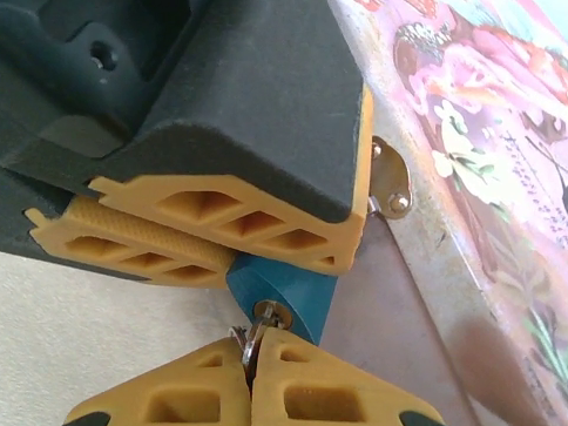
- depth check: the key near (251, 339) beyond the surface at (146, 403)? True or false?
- true
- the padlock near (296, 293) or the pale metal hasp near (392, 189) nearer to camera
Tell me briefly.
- The padlock is nearer the lens.
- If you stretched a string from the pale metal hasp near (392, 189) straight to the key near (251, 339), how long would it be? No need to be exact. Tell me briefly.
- Roughly 2 in.
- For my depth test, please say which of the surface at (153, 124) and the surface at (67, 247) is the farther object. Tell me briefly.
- Farther: the surface at (67, 247)
